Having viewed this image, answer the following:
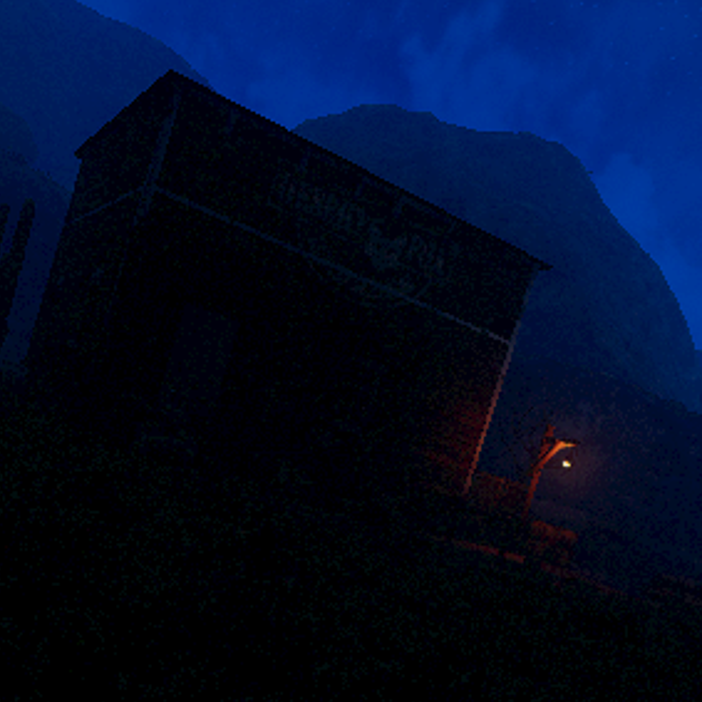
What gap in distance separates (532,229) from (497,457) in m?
23.2

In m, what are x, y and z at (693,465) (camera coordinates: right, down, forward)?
(14.20, 5.07, 34.88)

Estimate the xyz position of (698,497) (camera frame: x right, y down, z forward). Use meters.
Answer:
(14.09, 6.27, 33.92)

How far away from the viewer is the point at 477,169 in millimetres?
63581

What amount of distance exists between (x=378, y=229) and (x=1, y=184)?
3287cm

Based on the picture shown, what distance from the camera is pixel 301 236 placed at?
17731mm

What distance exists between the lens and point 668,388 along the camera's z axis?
52.5 m

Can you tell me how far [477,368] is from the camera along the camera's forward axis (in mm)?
20450

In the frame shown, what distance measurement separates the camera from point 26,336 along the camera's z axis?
39.0m

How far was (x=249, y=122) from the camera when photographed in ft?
55.7

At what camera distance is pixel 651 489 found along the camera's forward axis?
112ft

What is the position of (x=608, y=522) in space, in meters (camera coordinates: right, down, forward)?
(9.06, 6.28, 28.91)

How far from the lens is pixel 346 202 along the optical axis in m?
18.3

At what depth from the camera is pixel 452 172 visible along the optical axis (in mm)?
60441
